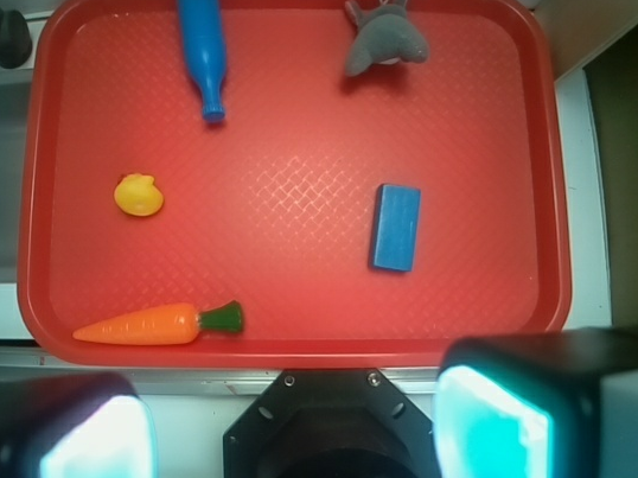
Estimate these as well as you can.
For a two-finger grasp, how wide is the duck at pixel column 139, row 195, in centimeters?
Looks like 3.4cm.
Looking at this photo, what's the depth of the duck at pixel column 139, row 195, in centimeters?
27.5cm or so.
